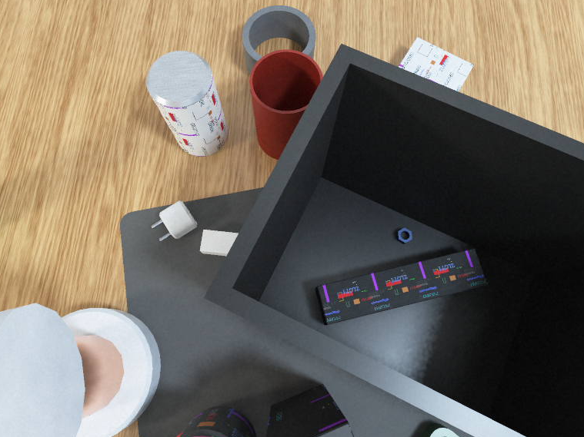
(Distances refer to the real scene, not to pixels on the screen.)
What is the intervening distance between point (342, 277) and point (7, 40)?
0.561 metres

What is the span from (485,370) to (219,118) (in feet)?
1.342

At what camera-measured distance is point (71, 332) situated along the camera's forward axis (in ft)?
0.909

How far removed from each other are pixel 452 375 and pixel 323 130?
0.310 meters

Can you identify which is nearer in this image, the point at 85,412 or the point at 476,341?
the point at 85,412

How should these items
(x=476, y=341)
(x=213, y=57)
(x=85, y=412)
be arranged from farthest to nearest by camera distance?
1. (x=213, y=57)
2. (x=476, y=341)
3. (x=85, y=412)

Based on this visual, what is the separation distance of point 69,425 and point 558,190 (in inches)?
15.17

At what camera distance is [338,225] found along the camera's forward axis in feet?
1.523

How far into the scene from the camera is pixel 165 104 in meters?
0.374

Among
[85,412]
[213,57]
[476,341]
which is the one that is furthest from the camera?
[213,57]

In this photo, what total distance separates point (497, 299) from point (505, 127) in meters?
0.258

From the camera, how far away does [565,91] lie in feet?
1.720

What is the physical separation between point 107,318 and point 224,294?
0.239m

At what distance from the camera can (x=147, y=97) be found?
1.672ft

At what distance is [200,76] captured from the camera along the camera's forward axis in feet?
1.245

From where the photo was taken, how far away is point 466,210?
387mm

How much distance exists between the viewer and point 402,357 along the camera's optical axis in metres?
0.425

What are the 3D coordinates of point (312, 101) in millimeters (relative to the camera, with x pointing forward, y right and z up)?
(263, 14, 80)

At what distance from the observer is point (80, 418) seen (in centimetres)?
26.3

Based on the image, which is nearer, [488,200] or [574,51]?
[488,200]

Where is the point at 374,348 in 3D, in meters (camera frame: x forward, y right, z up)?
(0.427, 0.092, -0.145)

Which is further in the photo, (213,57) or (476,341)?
(213,57)

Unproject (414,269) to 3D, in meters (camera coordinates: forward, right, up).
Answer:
(0.419, 0.133, -0.055)
